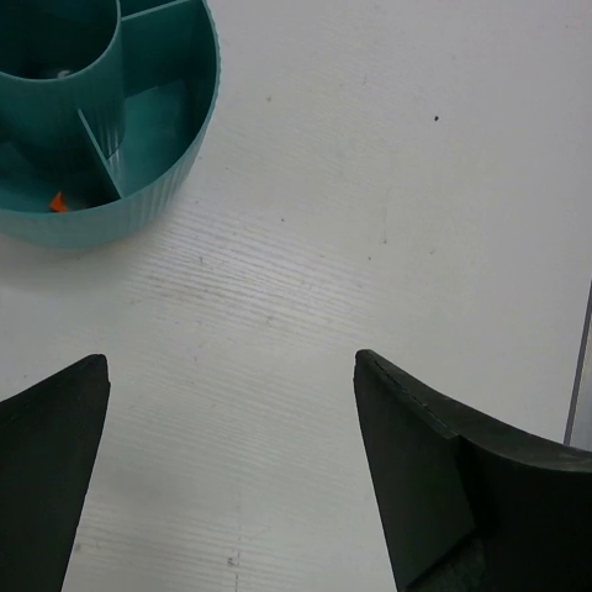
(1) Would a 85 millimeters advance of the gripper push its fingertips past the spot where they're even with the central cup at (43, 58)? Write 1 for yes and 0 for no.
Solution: 0
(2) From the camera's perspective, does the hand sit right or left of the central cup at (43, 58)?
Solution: right
